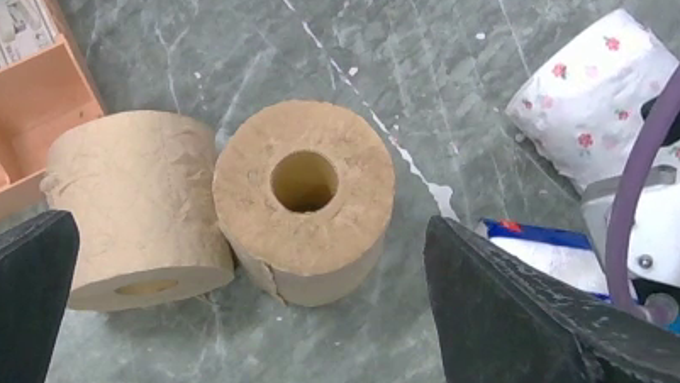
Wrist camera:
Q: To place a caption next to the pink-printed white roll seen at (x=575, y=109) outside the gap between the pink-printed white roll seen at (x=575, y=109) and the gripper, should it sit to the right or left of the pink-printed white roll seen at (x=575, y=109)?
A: Right.
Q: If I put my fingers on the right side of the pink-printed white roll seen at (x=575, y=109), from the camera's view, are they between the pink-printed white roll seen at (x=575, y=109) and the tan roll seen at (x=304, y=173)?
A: No.
